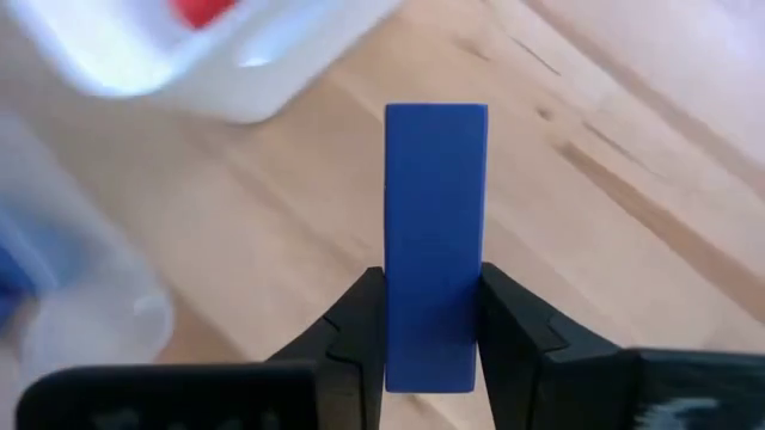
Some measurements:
Longest visible extent of the blue block @ (x=434, y=131)? Round it. Say it as you would aloud.
Three inches.
Planning a pinch grasp on the blue block @ (x=434, y=131): how wide is it? Round it. Say it as you would aloud.
One inch.
What's the distance between the white bin @ (x=224, y=71) and the blue block @ (x=434, y=131)? Round it. Say it as you would aloud.
Three inches.
camera to the white bin @ (x=224, y=71) distance pls
Round it. Say it as you would aloud.
Five inches.
How far is the blue block @ (x=434, y=131) from me, looking through this camera? Round it. Say it as you would aloud.
Four inches.
